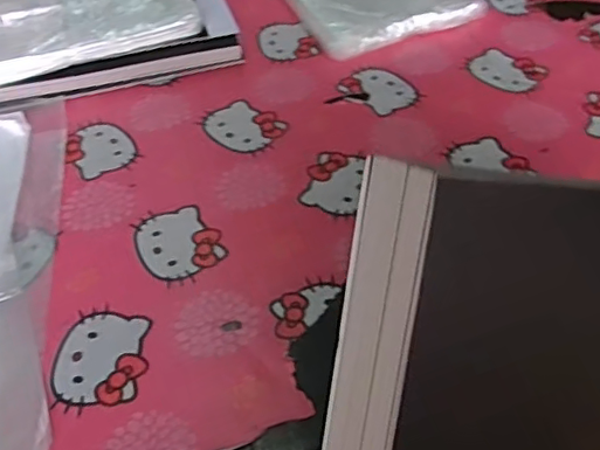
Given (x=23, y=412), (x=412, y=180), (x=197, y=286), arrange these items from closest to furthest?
(x=412, y=180) → (x=23, y=412) → (x=197, y=286)

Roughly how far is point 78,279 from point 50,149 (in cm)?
17.7

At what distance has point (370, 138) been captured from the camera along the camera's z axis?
70.4 centimetres

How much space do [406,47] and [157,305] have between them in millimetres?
449

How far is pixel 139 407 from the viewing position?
1.663ft

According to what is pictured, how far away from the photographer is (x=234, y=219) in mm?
628

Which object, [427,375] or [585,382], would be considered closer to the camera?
[585,382]

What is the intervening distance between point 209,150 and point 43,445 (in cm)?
32.8

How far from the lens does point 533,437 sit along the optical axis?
0.552 metres

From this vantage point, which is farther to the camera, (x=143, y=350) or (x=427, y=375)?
(x=427, y=375)

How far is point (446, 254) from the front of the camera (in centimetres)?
57.5

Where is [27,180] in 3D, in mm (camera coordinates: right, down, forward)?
(-274, -44, 648)

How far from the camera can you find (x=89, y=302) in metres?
0.565

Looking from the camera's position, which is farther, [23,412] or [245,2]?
[245,2]

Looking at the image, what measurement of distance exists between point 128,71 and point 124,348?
351mm

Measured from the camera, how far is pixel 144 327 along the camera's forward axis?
21.68 inches

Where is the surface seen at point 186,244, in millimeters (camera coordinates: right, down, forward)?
(-105, 18, 606)

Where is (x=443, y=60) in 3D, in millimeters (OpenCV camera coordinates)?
(174, -200, 798)

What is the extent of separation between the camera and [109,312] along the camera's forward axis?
55.9cm

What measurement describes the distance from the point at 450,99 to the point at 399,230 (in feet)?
1.520

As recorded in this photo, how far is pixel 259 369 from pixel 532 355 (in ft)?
0.713

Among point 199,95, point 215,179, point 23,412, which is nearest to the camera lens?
point 23,412

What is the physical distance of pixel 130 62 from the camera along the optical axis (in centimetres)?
74.3
